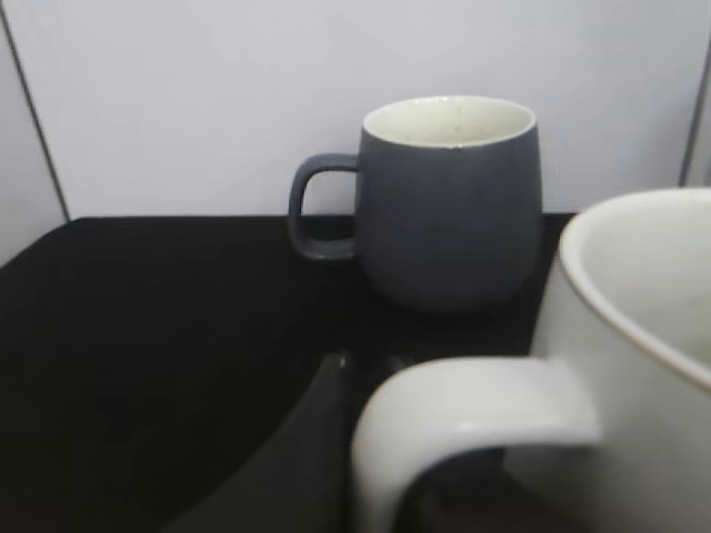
measured depth of the white wall at (x=222, y=89): 33.5 centimetres
proximity winner the grey mug at (x=444, y=200) vs pixel (x=244, y=232): the grey mug at (x=444, y=200)
depth reading for pixel (x=308, y=44): 31.7 centimetres
the grey mug at (x=444, y=200) to the white wall at (x=222, y=89) dist: 18.0 centimetres
direct distance pixel (x=220, y=405)–pixel (x=70, y=476): 5.3 centimetres
pixel (x=329, y=287) depth (from camera): 27.8 centimetres
depth reading for pixel (x=220, y=405): 20.8 centimetres
less depth (pixel (x=70, y=476) vs pixel (x=19, y=253)): pixel (x=70, y=476)
